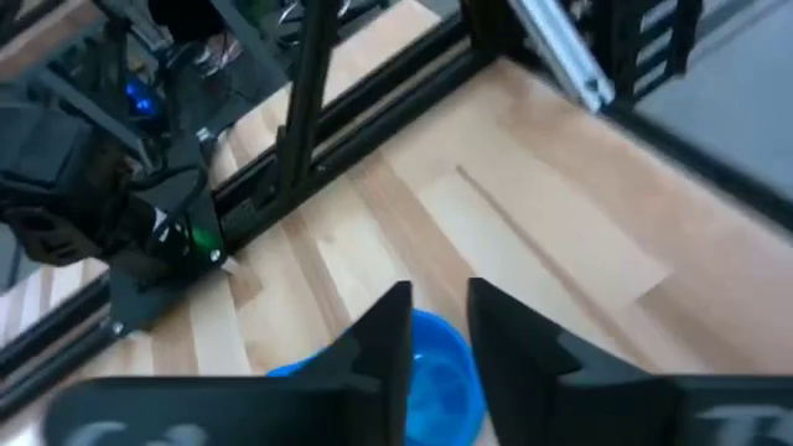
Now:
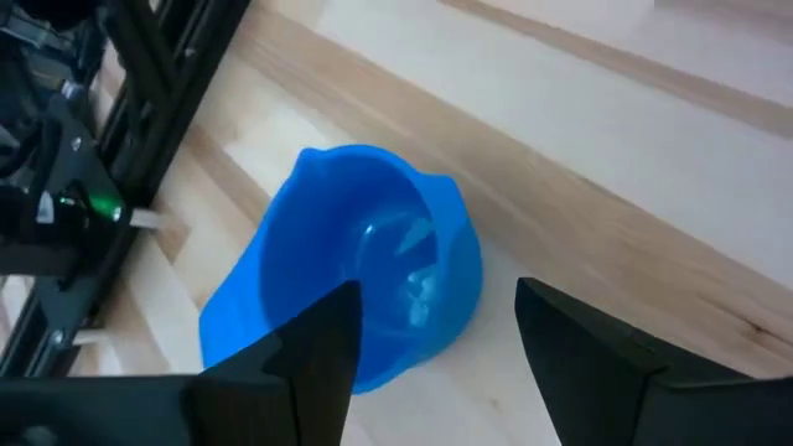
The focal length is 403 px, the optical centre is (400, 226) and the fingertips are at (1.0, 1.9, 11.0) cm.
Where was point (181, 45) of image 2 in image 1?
[316, 156]
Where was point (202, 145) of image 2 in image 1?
[298, 231]
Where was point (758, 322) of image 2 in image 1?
out of view
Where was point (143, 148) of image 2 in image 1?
[255, 215]
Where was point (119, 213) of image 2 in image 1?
[217, 256]
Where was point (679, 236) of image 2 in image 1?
out of view
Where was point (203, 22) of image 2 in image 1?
[339, 153]
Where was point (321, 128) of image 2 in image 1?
[396, 264]
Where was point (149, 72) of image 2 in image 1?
[288, 164]
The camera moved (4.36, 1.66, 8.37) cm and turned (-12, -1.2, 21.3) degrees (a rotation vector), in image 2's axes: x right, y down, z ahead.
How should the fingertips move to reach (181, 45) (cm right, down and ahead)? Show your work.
Same point in image 1: (316, 156)
Lens distortion: small
Corrected for the turn = (316, 156) rotated by (12, 1.2, -21.3) degrees = (284, 104)
Disparity in x = 284 − 181 = 103 px
Pixels from centre = 284 − 400 = -116 px
Depth = (focal length × move right − pixels from centre × move ahead) ÷ disparity = (403 × 4.36 − (-116) × 8.37) ÷ 103 = (1757.08 − (-970.92)) ÷ 103 = 2728 ÷ 103 = 26.5 cm
Right of the camera ≈ -14.6 cm
Down from the camera ≈ -12.1 cm
Offset = (right, down, depth) − fingertips = (-14.6, -12.1, 26.5) − (1.0, 1.9, 11.0) = (-15.6, -14.0, 15.5) cm
Between the fingers? no
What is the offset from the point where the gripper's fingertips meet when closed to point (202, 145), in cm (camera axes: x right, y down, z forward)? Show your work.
Same point in image 1: (298, 231)
Lens distortion: small
Corrected for the turn = (298, 231) rotated by (12, 1.2, -21.3) degrees = (299, 184)
Disparity in x = 299 − 202 = 97 px
Pixels from centre = 299 − 400 = -101 px
Depth = (focal length × move right − pixels from centre × move ahead) ÷ disparity = (403 × 4.36 − (-101) × 8.37) ÷ 97 = (1757.08 − (-845.37)) ÷ 97 = 2602.45 ÷ 97 = 26.8 cm
Right of the camera ≈ -13.3 cm
Down from the camera ≈ -5.5 cm
Offset = (right, down, depth) − fingertips = (-13.3, -5.5, 26.8) − (1.0, 1.9, 11.0) = (-14.3, -7.4, 15.8) cm
Between the fingers? no
